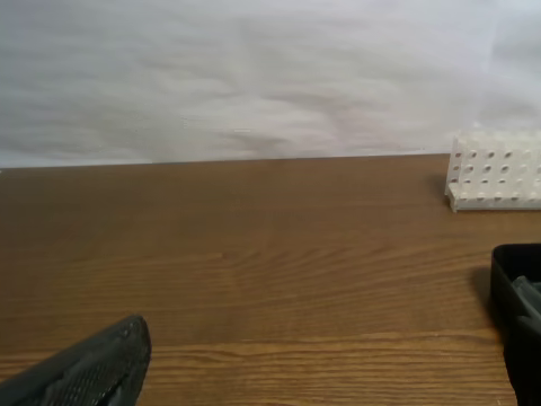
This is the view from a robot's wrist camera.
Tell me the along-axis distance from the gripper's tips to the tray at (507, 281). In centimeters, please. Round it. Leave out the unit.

19

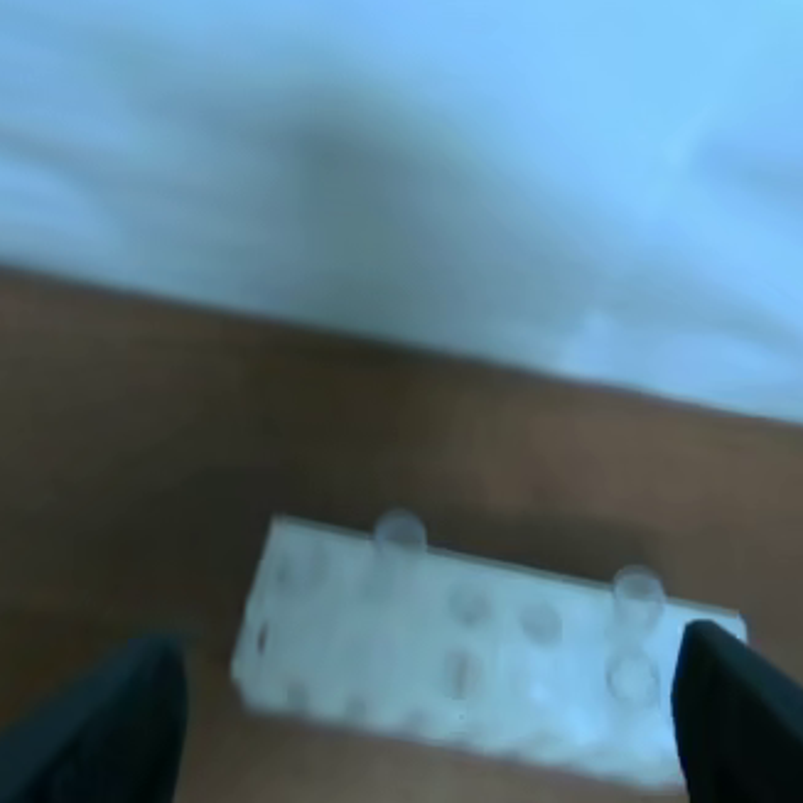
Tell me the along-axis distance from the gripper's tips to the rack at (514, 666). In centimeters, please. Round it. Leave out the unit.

13

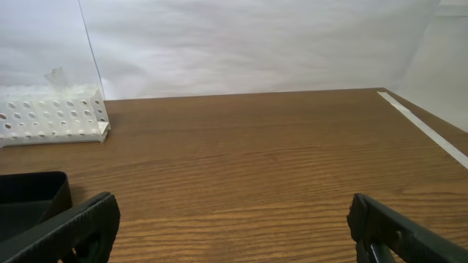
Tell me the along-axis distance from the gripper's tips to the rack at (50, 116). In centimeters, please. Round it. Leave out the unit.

30

